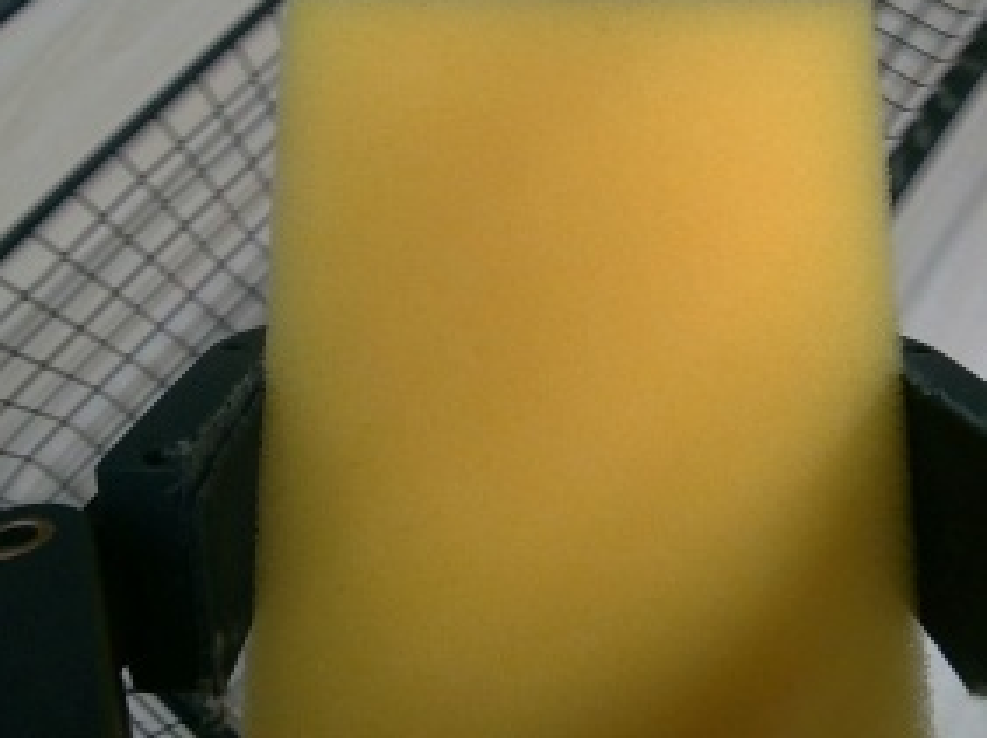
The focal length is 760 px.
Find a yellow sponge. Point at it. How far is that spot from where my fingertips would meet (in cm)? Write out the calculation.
Where the fingertips would meet: pixel (562, 369), depth ~ 11.4 cm
Yellow sponge: pixel (586, 536), depth ~ 7.6 cm
Forward = object depth - fingertip depth = 7.6 - 11.4 = -3.8 cm
Right of the fingertips ~ -0.1 cm
Down from the fingertips ~ 1.4 cm
Straight-line distance = sqrt(forward**2 + right**2 + down**2) = sqrt((-3.8)**2 + (-0.1)**2 + 1.4**2) = 4.1 cm
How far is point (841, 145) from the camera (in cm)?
8.2
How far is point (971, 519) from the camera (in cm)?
7.1
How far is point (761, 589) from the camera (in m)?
0.08
